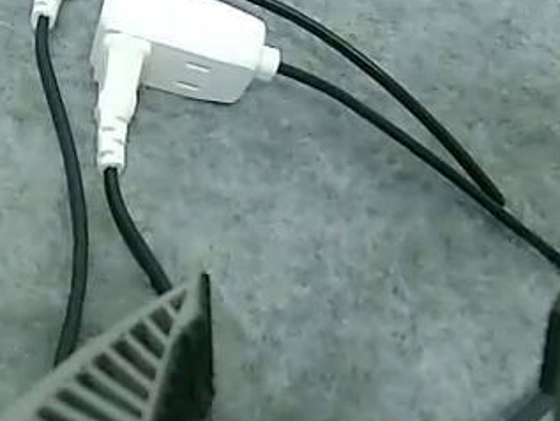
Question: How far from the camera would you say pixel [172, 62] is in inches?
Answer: It's about 9.7in away.

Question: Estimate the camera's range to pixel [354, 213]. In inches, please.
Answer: The camera is 10.3in from pixel [354, 213].

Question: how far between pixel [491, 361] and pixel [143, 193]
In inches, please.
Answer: It comes to 4.6in.

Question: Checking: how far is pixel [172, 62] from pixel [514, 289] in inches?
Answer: The distance is about 5.4in.

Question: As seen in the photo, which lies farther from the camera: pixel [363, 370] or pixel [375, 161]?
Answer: I'd go with pixel [375, 161].

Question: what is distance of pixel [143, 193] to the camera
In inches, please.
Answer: Maybe 9.2in.

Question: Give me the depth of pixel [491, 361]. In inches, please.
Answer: 9.7in, roughly.

